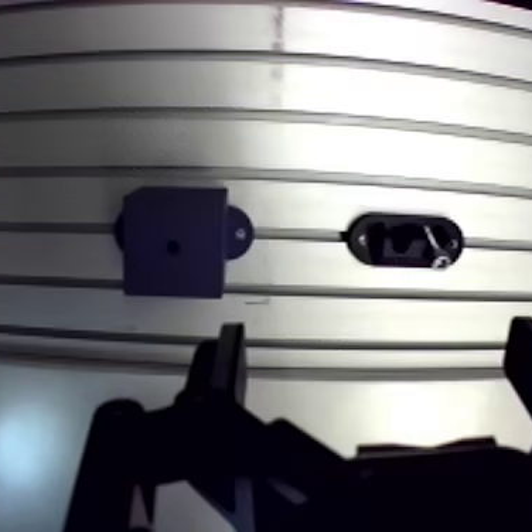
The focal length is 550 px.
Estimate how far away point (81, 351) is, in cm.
48.1
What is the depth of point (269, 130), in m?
0.440
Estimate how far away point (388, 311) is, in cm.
48.5
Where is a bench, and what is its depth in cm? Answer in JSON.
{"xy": [41, 133], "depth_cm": 42.9}
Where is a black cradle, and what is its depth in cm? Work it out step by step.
Position in the image: (384, 238)
Edge pixels: (342, 238), (464, 242)
Apparent size = √((464 - 342)² + (242 - 238)²) = 122 px
Physical size ≈ 10.8 cm
Depth = focal length × physical size / apparent size = 550 × 10.8 / 122 = 48.7 cm
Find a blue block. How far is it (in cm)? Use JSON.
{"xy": [147, 266], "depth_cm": 39.3}
